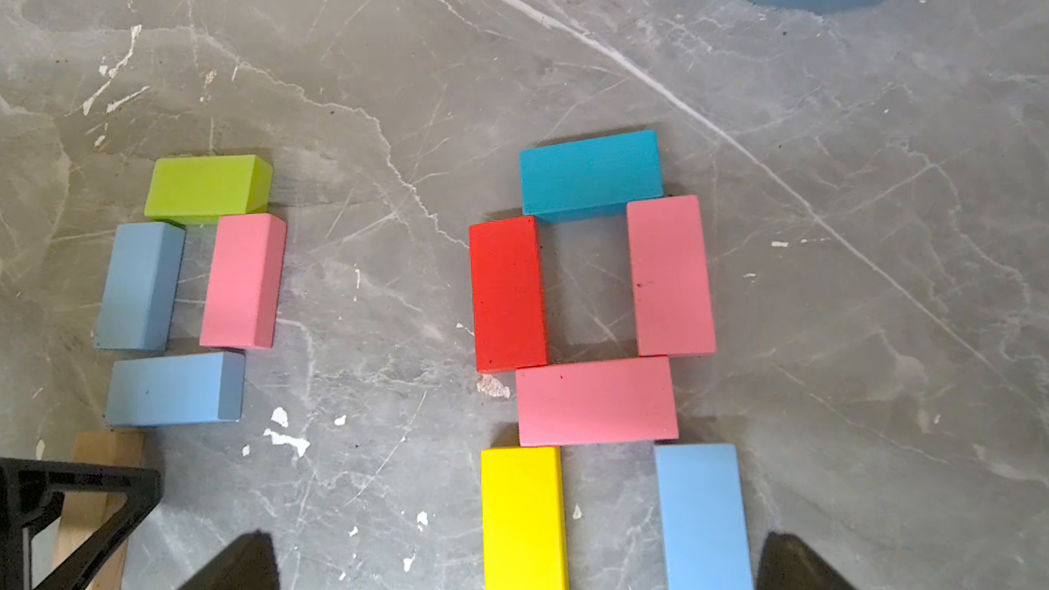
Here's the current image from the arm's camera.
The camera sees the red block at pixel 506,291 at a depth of 21.3 cm.
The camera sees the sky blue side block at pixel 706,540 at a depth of 17.9 cm.
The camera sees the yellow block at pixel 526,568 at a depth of 18.8 cm.
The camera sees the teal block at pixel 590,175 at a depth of 21.9 cm.
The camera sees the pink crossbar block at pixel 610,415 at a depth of 19.5 cm.
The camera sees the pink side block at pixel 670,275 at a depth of 20.3 cm.
